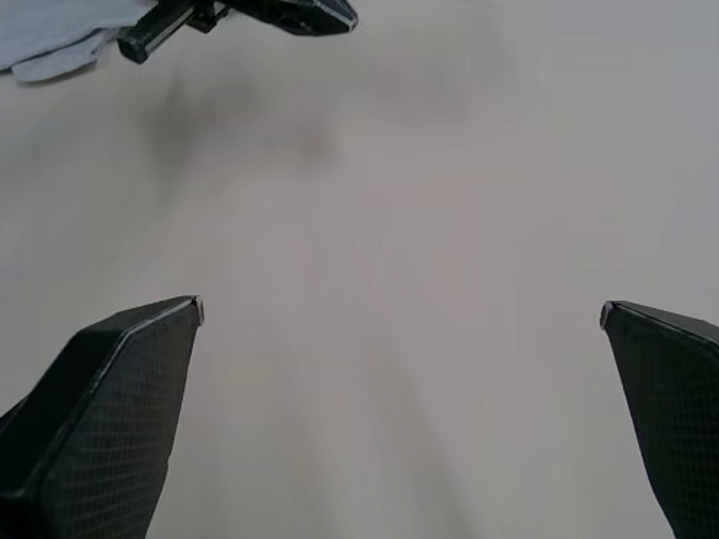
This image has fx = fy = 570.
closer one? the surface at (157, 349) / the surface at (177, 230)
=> surface at (157, 349)
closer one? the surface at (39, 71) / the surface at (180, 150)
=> surface at (180, 150)
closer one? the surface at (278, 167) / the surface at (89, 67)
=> surface at (278, 167)
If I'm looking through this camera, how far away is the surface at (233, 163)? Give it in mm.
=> 321
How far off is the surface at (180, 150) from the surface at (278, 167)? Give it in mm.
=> 74
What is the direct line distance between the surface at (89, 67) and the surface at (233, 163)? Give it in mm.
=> 208
